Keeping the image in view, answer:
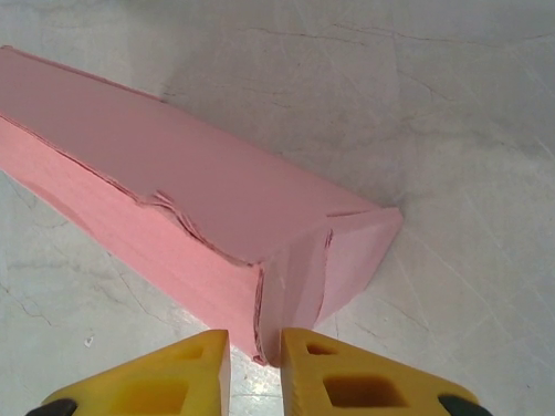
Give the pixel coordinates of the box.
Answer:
(153, 145)

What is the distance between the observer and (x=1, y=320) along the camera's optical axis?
31.6 cm

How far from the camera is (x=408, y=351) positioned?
0.656 ft

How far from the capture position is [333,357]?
3.04 inches

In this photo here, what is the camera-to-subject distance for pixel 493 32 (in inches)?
7.24

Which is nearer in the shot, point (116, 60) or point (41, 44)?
point (116, 60)

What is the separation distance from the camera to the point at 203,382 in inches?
2.72

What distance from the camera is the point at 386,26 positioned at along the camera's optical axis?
0.201m

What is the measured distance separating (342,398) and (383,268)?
13.4cm

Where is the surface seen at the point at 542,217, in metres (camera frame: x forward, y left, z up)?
(0.179, -0.105, -0.004)

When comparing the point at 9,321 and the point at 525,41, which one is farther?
the point at 9,321

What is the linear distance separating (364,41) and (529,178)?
93 mm

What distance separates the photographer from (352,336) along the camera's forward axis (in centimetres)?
21.0

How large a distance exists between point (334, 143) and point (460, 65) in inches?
2.49

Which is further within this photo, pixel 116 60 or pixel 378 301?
pixel 116 60

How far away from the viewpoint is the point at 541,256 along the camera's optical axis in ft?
0.588

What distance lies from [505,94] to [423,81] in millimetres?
33

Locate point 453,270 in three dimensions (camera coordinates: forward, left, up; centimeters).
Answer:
(19.2, -7.5, -2.7)
